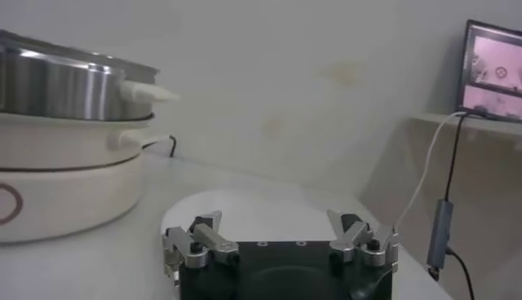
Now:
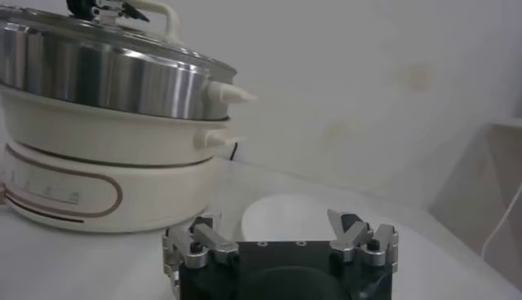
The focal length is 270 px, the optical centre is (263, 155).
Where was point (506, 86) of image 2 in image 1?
[419, 84]
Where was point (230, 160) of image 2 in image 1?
[170, 156]
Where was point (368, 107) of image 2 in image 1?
[302, 103]
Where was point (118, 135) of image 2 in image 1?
[14, 139]
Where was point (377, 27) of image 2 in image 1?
[307, 27]
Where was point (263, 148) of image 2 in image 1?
[203, 145]
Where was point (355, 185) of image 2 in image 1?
[293, 177]
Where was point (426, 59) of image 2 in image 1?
[353, 59]
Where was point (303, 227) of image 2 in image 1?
[232, 220]
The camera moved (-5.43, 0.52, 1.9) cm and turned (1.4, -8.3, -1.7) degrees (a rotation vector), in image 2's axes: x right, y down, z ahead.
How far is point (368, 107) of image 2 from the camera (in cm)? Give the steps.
Match in image 1: (302, 103)
Lens distortion: small
With the camera's turn undone = (302, 103) rotated by (-1.4, 8.3, 1.7) degrees = (344, 110)
Disparity in x = 344 - 368 = -24 px
Pixels from centre = 344 - 263 = 81 px
Depth = (focal length · move right - pixels from centre · move ahead) / disparity = (270 · (-5.43) - 81 · 1.9) / (-24) = (-1466.1 - 153.9) / (-24) = -1620 / (-24) = 67.5 cm
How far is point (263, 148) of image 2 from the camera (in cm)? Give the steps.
Match in image 1: (203, 145)
Lens distortion: small
With the camera's turn undone = (203, 145) rotated by (-1.4, 8.3, 1.7) degrees = (243, 151)
Disparity in x = 243 - 263 = -20 px
Pixels from centre = 243 - 263 = -20 px
Depth = (focal length · move right - pixels from centre · move ahead) / disparity = (270 · (-5.43) - (-20) · 1.9) / (-20) = (-1466.1 - (-38)) / (-20) = -1428.1 / (-20) = 71.4 cm
